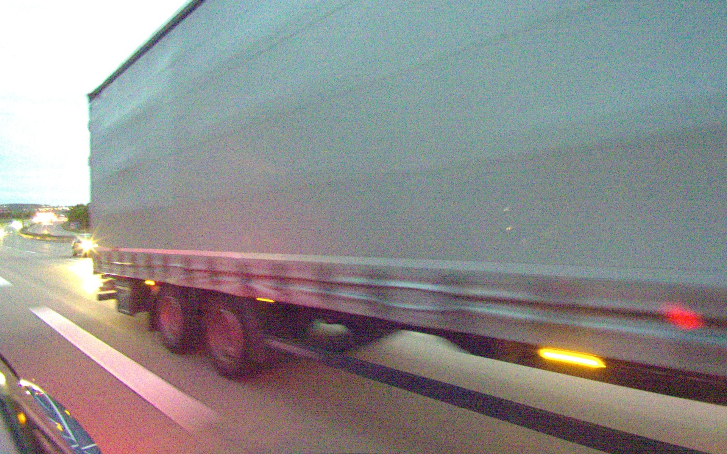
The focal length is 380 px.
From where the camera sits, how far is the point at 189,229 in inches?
163

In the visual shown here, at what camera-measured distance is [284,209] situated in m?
3.09

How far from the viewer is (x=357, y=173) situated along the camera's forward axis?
2547 mm

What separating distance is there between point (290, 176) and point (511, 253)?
186cm

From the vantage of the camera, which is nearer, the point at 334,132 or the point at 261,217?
the point at 334,132

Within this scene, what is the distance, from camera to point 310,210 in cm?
287

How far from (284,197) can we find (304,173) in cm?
32

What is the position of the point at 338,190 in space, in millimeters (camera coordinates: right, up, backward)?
(-137, 240, -2668)

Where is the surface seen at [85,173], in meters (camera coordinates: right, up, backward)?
(-5.02, 0.94, -6.95)

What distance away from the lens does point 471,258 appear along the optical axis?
6.25 feet

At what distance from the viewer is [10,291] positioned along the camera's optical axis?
32.2 feet

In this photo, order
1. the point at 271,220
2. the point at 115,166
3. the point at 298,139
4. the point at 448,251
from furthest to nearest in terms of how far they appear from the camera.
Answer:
the point at 115,166 > the point at 271,220 > the point at 298,139 > the point at 448,251

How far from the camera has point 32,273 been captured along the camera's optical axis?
1456 cm

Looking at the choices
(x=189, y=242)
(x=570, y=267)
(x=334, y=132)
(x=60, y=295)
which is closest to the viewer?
(x=570, y=267)

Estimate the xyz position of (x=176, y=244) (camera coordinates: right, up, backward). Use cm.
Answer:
(-208, -21, -434)

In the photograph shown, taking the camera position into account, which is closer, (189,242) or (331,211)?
(331,211)

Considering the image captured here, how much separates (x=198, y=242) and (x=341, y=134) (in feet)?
7.32

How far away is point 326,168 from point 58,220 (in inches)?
323

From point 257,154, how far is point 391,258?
1737 mm

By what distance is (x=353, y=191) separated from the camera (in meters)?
2.59

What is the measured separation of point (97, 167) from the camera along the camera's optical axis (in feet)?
20.9

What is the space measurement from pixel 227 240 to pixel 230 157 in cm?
77

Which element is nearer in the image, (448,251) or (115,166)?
(448,251)
